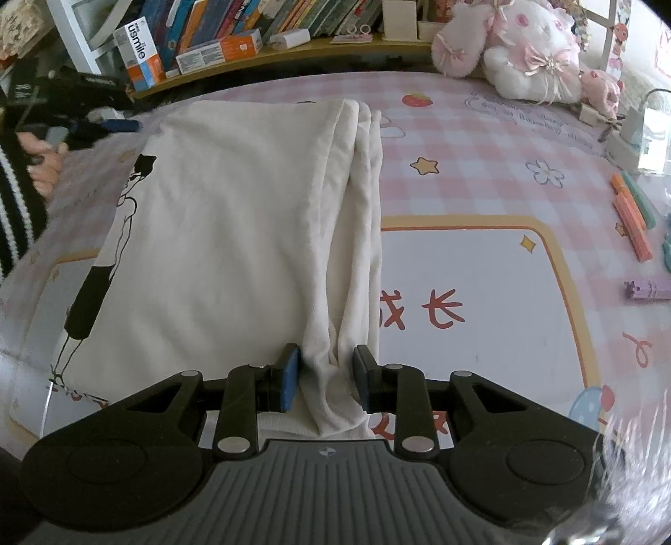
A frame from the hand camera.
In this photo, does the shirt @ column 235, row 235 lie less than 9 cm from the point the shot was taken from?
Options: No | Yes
No
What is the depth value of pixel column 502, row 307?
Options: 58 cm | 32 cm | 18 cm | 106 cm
18 cm
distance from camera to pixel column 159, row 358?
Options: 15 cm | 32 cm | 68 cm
15 cm
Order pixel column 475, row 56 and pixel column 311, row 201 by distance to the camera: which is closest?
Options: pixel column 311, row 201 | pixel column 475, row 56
pixel column 311, row 201
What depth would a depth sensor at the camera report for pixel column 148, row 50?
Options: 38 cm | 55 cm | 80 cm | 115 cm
38 cm
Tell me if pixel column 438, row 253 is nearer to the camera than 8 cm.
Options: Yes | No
No
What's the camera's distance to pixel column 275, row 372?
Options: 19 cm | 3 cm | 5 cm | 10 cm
10 cm
